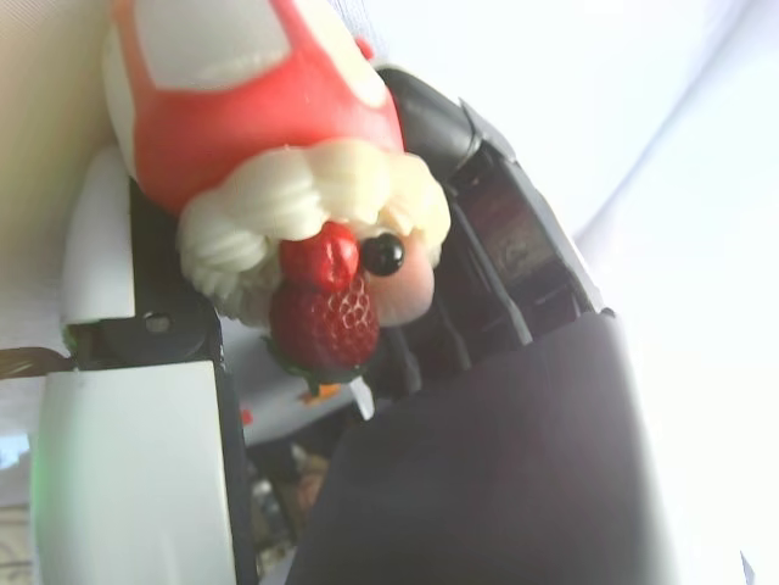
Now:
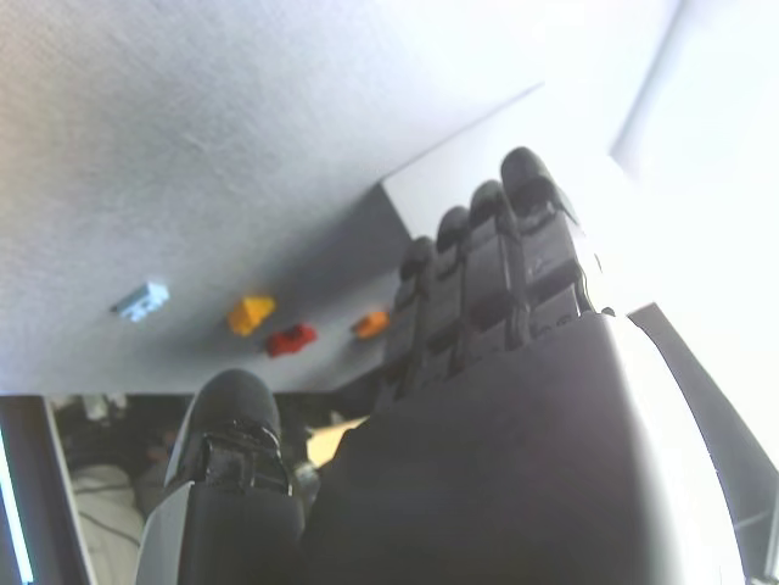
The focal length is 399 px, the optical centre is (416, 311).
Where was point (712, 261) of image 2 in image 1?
[690, 352]
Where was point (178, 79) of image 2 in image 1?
out of view
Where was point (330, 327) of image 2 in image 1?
[269, 403]
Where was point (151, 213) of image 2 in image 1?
out of view
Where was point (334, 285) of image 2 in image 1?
[266, 378]
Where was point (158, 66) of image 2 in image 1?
out of view
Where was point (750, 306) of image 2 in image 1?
[727, 402]
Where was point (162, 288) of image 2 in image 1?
[20, 437]
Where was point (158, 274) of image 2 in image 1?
[11, 427]
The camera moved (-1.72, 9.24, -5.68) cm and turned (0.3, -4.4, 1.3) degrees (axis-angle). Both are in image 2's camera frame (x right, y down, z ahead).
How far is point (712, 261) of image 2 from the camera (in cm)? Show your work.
Match in image 1: (690, 352)
Lens distortion: small
Without the rotation = (690, 352) rotated by (-0.3, 4.4, -1.3) degrees = (739, 350)
Parallax in y = 350 - 261 = 89 px
Pixels from centre = 350 - 311 = 39 px
Depth = (focal length · move down - pixels from centre · move ahead) / parallax = (399 · 9.24 - 39 · (-5.68)) / 89 = (3686.76 - (-221.52)) / 89 = 3908.28 / 89 = 43.9 cm
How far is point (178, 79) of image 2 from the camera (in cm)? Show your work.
Match in image 1: out of view, so can't triangulate
Depth ≈ 16.9 cm
